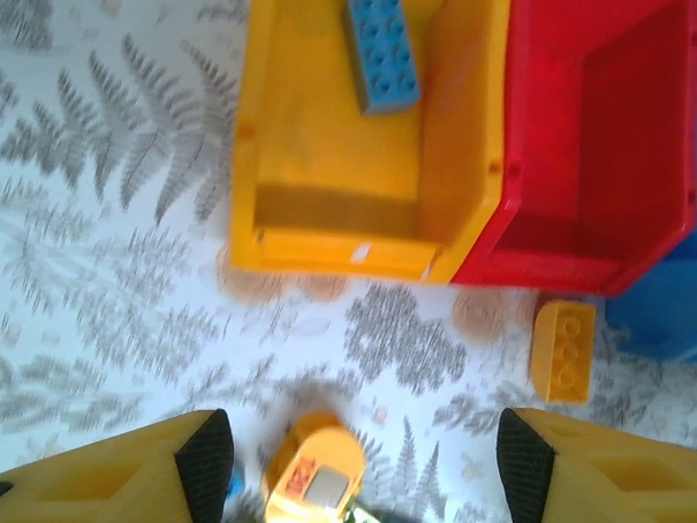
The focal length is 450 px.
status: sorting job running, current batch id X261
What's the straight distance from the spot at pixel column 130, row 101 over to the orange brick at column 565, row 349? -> 29.8 cm
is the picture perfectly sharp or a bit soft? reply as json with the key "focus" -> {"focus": "a bit soft"}
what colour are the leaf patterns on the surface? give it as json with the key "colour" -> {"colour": "grey"}
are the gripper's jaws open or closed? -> open
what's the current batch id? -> X261
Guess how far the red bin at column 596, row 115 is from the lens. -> 29.7 cm
